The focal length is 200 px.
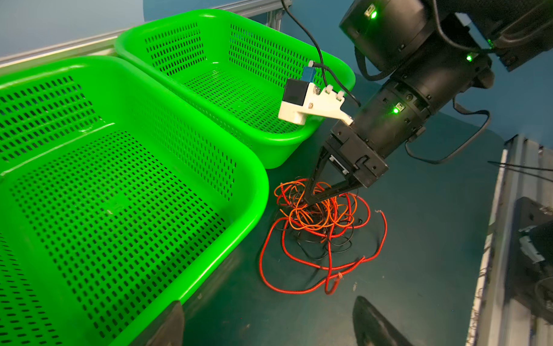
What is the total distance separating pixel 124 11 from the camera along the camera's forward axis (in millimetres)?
410

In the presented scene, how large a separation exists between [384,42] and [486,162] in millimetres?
408

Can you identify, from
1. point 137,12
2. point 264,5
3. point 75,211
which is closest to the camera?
point 75,211

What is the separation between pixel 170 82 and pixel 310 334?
13.53 inches

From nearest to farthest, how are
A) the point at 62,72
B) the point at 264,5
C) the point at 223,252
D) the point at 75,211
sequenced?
1. the point at 223,252
2. the point at 75,211
3. the point at 62,72
4. the point at 264,5

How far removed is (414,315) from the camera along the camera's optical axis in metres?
0.240

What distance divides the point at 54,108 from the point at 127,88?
0.103m

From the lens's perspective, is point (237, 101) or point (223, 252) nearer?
point (223, 252)

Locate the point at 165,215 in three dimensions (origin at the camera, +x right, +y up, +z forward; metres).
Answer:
(-0.148, -0.054, 0.262)

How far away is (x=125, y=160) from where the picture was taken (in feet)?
1.001

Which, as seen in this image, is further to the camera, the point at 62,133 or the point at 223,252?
the point at 62,133

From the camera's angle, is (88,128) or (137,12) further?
(137,12)

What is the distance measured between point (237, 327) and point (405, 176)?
0.350 metres

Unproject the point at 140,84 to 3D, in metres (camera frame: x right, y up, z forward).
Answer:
(-0.187, 0.113, 0.280)

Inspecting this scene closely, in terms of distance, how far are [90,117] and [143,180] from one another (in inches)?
5.72

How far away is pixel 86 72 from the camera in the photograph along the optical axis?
297mm

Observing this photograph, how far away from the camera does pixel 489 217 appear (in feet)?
1.135

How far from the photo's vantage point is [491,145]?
0.463 m

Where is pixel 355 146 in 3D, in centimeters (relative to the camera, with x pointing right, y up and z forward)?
(7.8, 2.3, 21.0)

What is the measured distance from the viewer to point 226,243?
165 millimetres

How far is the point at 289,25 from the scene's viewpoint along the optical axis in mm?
687

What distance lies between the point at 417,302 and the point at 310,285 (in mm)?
135

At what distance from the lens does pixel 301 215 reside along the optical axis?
11.46 inches
